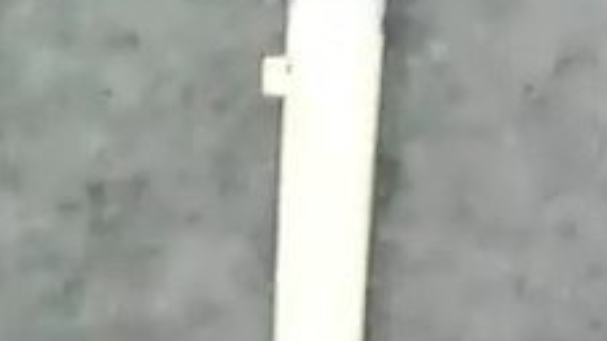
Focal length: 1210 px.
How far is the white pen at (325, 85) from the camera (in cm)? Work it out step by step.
Physical span ~ 1.6 cm
Endpoints: (262, 81), (380, 89)
Span in pixels = sqrt((380 - 262)**2 + (89 - 81)**2) = 118 px
Depth = focal length * physical span / span in pixels = 1210 * 1.6 / 118 = 16.4 cm
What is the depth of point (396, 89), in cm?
16.4
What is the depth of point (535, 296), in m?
0.175
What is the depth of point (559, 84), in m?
0.166
